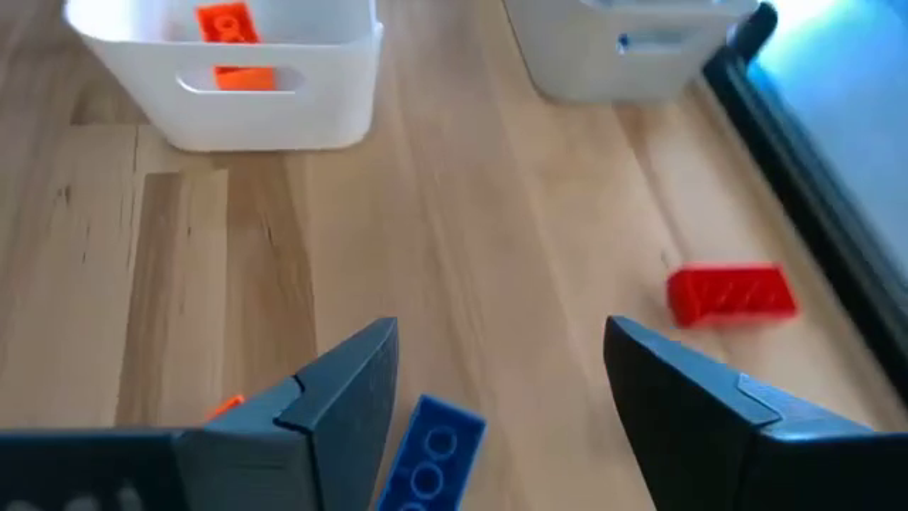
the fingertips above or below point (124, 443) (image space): above
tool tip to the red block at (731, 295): 20.2 cm
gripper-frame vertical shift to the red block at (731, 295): 5.5 cm down
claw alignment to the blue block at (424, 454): 2.7 cm left, then 9.4 cm down
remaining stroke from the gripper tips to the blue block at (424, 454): 5.9 cm
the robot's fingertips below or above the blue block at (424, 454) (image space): above
